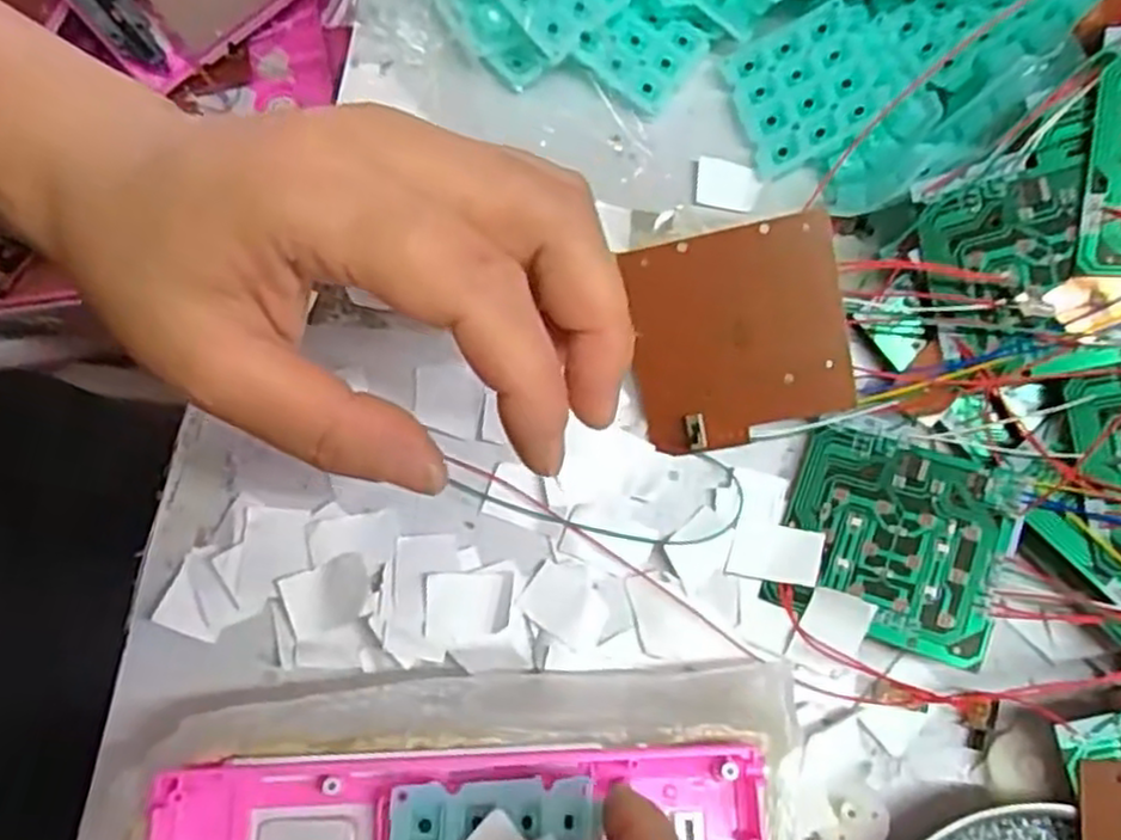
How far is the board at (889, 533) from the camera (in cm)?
28.4
